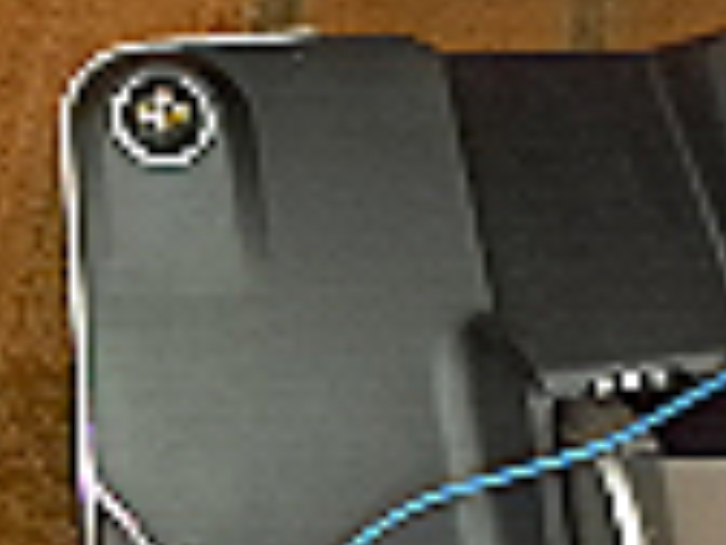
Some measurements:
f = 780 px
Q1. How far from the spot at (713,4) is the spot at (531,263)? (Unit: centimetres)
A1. 58.4

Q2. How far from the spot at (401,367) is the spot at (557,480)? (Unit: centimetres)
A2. 9.9

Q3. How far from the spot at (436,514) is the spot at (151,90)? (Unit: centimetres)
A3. 27.3

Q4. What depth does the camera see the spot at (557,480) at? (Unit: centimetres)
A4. 38.2

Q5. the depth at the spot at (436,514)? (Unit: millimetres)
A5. 392

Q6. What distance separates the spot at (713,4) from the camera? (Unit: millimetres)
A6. 891

